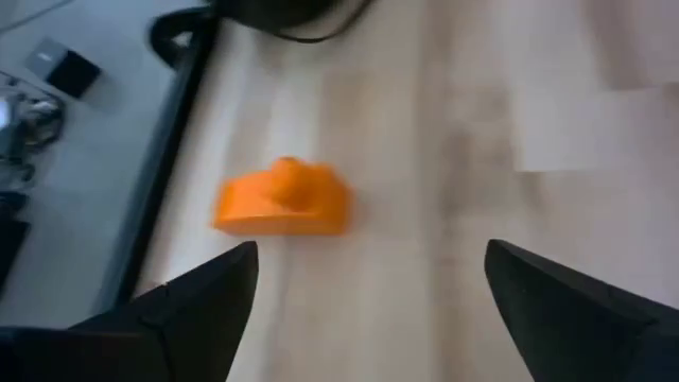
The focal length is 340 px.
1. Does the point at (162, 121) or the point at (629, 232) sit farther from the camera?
The point at (162, 121).
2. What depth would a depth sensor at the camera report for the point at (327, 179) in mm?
~183 mm.
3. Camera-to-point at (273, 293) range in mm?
~209 mm.
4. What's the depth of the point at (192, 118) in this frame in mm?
~305 mm.
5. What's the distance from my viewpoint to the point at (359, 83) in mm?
~244 mm.
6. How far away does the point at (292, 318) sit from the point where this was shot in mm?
~198 mm.
